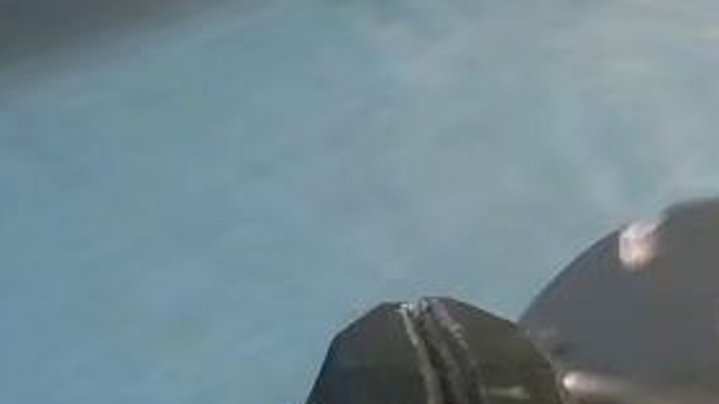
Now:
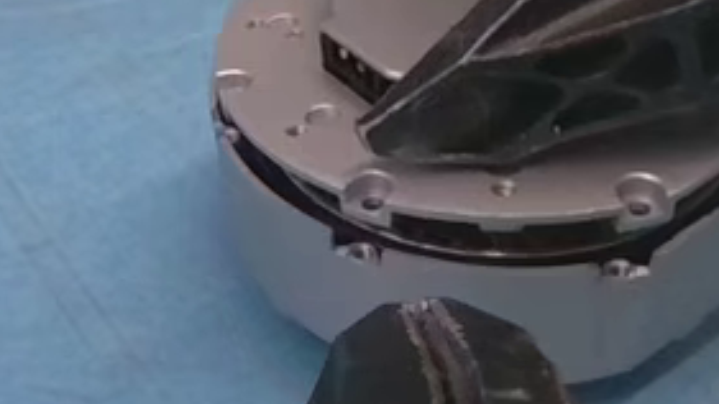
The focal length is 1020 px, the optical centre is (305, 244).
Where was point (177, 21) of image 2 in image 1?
out of view
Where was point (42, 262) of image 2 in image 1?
out of view
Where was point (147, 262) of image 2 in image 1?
out of view
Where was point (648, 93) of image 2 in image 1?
out of view
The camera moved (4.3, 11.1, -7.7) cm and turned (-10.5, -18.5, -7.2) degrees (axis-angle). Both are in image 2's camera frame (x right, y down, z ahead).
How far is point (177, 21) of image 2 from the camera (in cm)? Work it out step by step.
In image 1: out of view, so can't triangulate
Depth by eye: about 24.9 cm
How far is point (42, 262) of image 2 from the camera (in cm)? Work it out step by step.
In image 1: out of view, so can't triangulate
Depth by eye: about 19.0 cm
